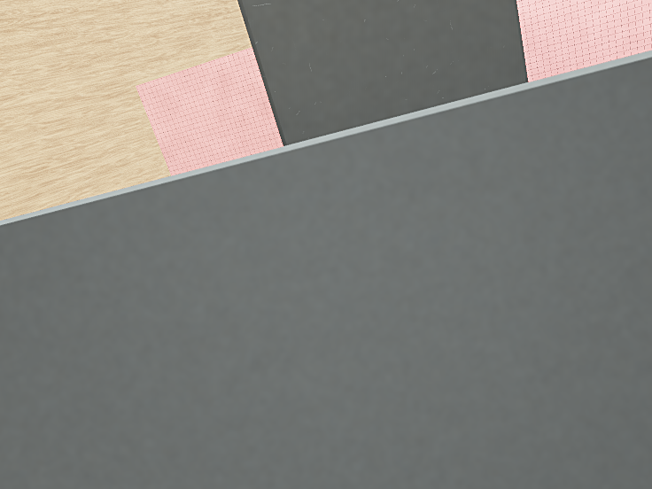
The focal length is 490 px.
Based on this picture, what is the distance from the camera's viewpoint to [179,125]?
4.433 feet

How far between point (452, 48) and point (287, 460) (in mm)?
419

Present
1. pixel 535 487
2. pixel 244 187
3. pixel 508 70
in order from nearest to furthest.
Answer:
pixel 244 187 < pixel 535 487 < pixel 508 70

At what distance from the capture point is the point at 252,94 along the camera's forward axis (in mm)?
1274

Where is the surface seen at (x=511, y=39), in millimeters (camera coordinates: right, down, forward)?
(191, -211, 505)

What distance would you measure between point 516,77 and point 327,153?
0.383m

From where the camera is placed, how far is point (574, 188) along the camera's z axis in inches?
8.04

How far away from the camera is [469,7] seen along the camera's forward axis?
0.493 m

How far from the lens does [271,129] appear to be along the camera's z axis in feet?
4.266

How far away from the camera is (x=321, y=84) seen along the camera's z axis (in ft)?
1.668

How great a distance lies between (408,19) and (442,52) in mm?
48

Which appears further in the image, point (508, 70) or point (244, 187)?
point (508, 70)

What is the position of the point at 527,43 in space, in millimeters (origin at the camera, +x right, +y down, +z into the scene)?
(451, -449, 1098)

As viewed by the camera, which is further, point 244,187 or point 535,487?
point 535,487

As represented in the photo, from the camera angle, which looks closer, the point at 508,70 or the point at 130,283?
the point at 130,283

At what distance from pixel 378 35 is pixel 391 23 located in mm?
17

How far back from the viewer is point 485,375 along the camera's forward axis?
0.813ft

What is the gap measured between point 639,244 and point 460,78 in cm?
35.3

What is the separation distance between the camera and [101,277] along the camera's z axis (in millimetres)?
276

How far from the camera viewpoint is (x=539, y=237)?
215 mm

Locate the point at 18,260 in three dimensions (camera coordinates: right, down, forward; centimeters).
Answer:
(-17.7, 0.9, 28.4)

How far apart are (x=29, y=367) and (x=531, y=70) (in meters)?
1.139

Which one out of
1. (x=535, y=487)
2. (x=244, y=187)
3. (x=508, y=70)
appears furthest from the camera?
(x=508, y=70)
